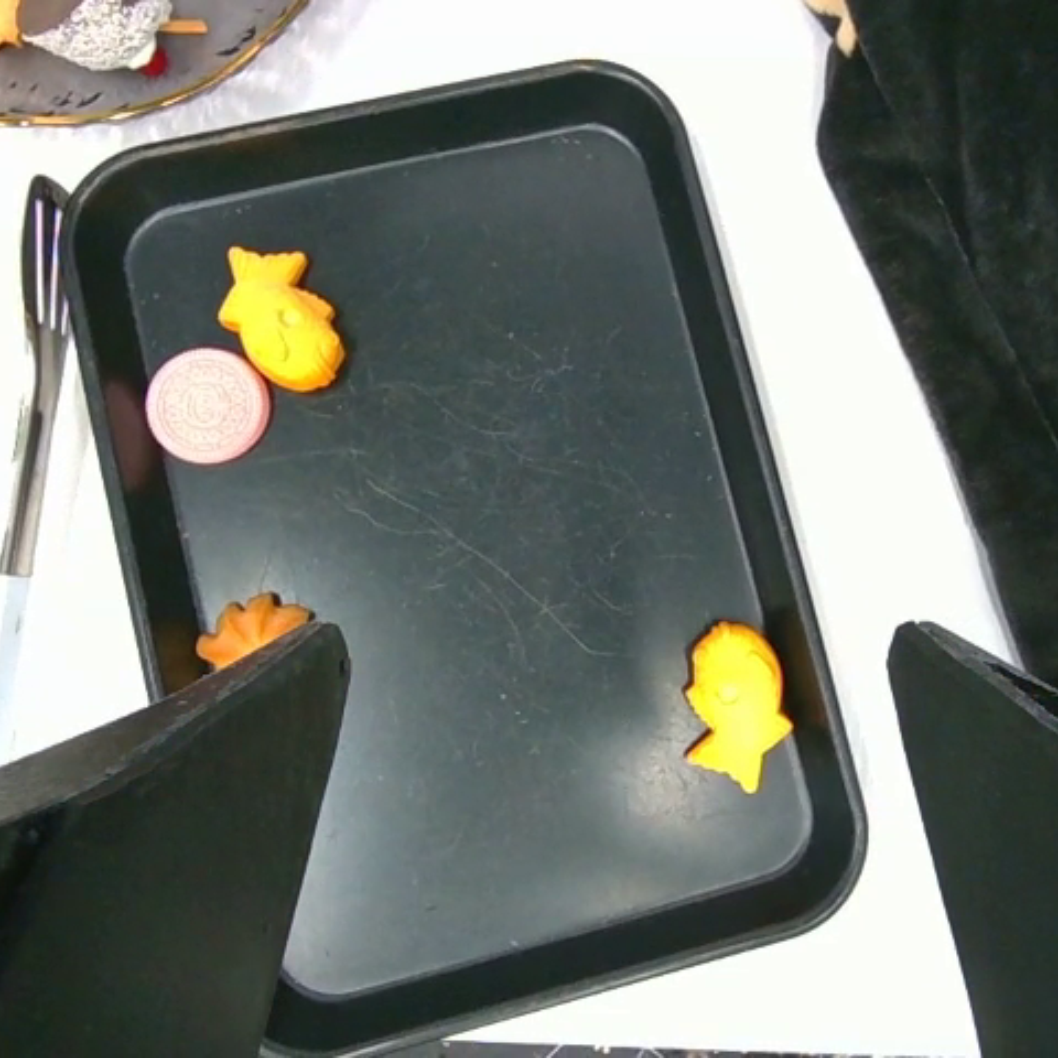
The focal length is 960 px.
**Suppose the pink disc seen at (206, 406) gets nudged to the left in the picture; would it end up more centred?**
no

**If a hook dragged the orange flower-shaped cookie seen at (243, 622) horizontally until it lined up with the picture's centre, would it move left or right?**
right

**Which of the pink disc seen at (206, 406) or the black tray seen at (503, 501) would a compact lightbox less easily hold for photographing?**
the black tray

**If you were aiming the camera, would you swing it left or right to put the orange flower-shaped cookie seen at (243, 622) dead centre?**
left

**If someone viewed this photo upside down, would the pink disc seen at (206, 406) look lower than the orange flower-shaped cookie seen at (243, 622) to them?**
yes

